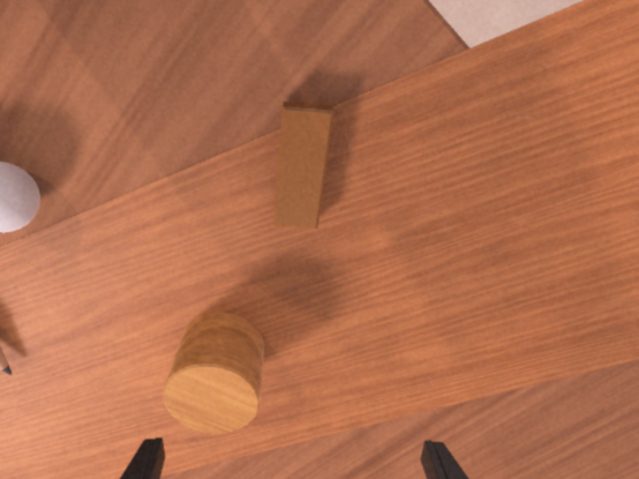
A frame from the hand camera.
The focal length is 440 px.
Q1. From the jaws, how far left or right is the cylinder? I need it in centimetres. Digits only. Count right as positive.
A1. -3.4

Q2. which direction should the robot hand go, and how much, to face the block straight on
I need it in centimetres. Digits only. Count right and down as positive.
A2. (+0.7, -5.0)

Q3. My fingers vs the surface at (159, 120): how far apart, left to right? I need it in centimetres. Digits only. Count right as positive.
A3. -5.9

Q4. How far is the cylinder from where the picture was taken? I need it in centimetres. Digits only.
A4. 22.0

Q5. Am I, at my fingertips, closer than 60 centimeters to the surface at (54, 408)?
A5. yes

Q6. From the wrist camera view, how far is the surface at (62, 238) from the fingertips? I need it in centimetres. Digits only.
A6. 17.5

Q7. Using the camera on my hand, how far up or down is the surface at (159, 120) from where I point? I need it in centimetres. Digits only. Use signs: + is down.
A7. -6.6

